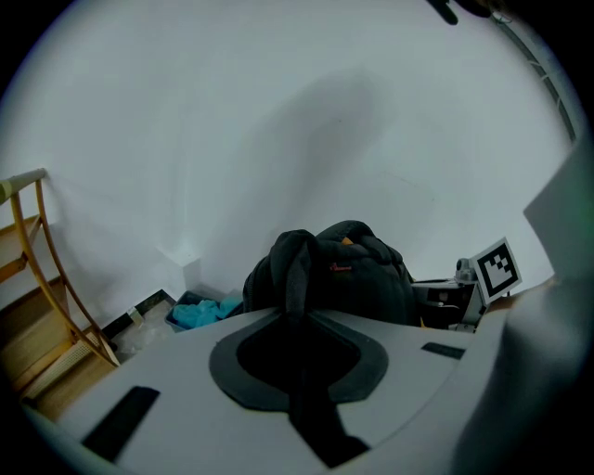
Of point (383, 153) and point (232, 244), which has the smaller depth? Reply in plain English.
Point (383, 153) and point (232, 244) differ in depth, and the closer of them is point (383, 153).
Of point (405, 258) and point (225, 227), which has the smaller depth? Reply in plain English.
Point (405, 258) and point (225, 227) differ in depth, and the closer of them is point (405, 258).
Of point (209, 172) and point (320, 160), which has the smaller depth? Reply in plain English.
Point (209, 172) and point (320, 160) differ in depth, and the closer of them is point (320, 160).
